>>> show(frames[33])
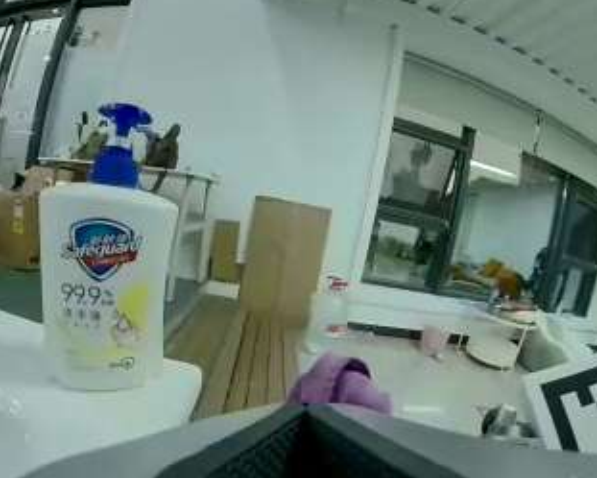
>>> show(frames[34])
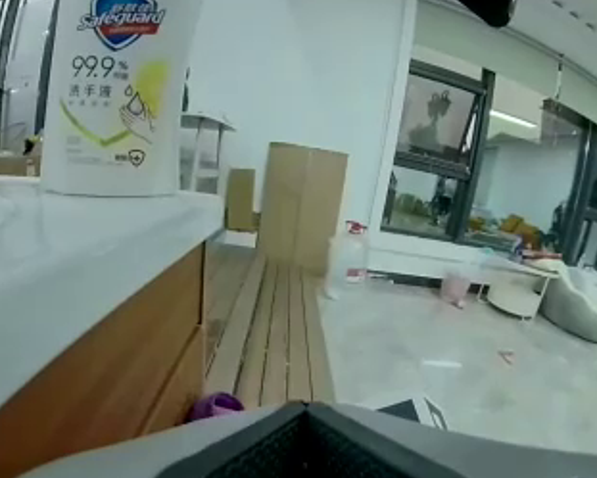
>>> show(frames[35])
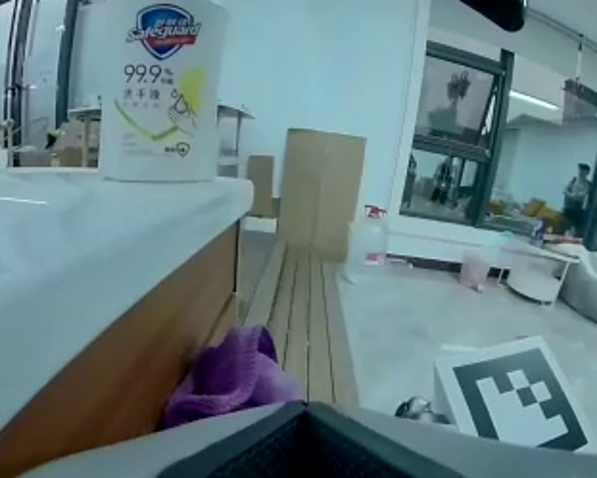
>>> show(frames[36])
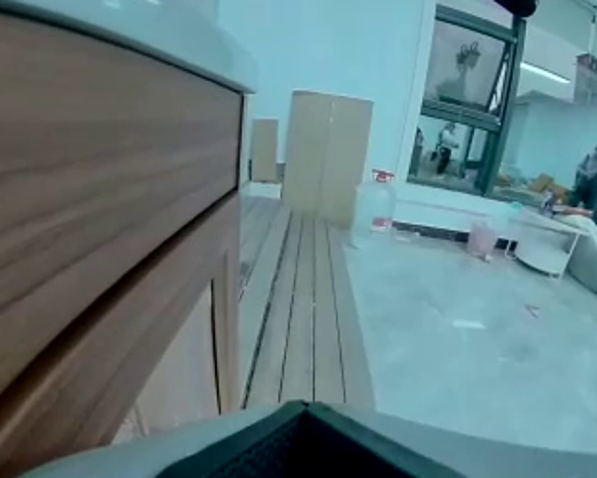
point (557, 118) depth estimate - 2.1 meters.
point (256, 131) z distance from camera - 2.1 meters.
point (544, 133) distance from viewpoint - 2.2 meters.
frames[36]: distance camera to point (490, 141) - 2.3 meters.
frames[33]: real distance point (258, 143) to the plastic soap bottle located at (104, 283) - 2.2 meters.
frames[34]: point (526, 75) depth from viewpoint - 2.2 meters.
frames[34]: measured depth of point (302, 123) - 2.1 meters.
